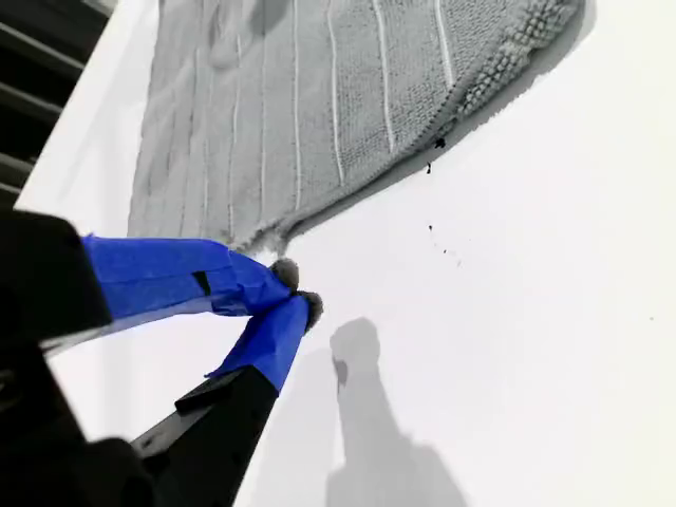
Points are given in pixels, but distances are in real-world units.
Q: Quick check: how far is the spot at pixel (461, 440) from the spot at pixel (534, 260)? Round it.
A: 5 cm.
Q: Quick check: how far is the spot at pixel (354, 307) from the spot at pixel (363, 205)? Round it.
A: 4 cm.
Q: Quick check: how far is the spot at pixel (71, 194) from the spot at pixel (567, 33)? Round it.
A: 53 cm.
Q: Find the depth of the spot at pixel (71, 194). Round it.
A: 52 cm.
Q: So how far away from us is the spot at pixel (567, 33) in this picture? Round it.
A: 13 cm.
